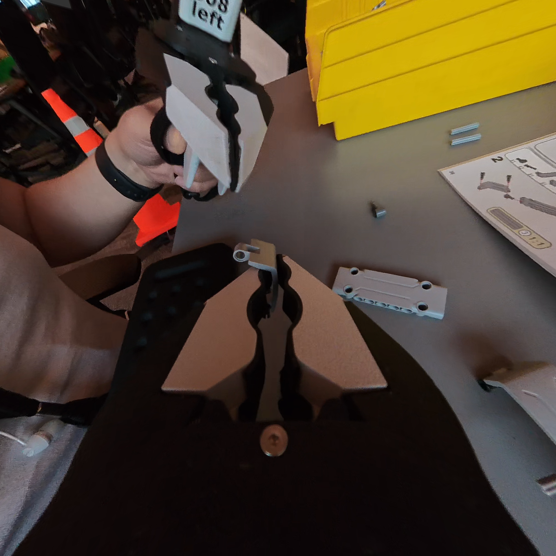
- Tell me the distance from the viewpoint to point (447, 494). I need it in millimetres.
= 43
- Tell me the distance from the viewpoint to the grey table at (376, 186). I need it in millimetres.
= 227
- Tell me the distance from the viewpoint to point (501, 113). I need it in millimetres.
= 229
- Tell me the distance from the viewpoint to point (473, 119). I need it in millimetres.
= 235
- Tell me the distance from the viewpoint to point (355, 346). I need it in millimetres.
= 77
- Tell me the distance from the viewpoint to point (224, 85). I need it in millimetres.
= 153
